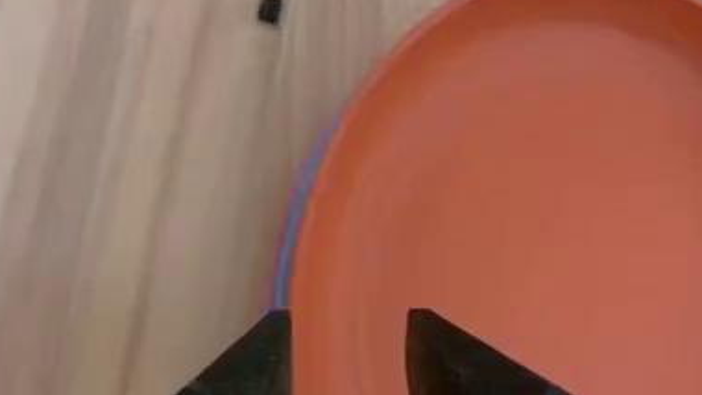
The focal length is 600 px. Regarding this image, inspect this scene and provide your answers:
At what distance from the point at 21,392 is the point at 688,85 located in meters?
0.236

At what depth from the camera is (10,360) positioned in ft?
0.589

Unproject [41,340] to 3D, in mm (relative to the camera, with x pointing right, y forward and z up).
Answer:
(-101, 184, -47)

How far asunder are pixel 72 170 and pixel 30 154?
0.048 feet

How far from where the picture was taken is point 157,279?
20.2 cm

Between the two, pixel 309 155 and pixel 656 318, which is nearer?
pixel 656 318

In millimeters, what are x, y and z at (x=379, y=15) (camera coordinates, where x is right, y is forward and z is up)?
(11, 254, 75)

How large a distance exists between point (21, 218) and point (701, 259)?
225 millimetres

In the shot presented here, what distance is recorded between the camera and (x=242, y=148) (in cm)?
22.2

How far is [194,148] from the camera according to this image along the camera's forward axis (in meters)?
0.215

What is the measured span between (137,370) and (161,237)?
4.6cm

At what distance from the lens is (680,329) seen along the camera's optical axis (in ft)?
0.658

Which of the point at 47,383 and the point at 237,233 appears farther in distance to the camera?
the point at 237,233

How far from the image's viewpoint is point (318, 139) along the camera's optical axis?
235 mm

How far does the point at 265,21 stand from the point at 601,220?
141 mm

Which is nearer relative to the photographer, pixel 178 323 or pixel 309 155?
pixel 178 323

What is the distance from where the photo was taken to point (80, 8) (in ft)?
0.680

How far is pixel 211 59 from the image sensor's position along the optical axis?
0.223 m

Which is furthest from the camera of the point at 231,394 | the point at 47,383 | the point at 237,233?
the point at 237,233

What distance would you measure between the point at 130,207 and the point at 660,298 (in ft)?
0.586

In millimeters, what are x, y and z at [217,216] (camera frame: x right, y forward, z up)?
(-49, 214, -7)

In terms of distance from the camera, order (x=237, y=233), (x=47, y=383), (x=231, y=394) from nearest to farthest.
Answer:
(x=231, y=394) → (x=47, y=383) → (x=237, y=233)

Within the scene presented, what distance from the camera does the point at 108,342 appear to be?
0.192 metres
